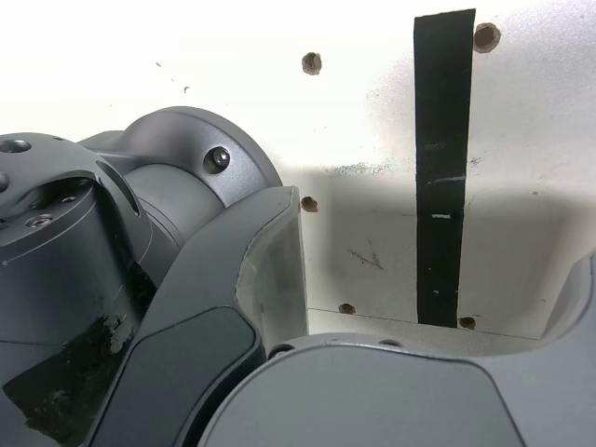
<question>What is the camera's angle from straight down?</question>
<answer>37°</answer>
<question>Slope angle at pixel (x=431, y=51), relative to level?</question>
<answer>1°</answer>
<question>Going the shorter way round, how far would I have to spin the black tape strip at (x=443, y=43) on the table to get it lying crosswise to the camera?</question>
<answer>80°</answer>
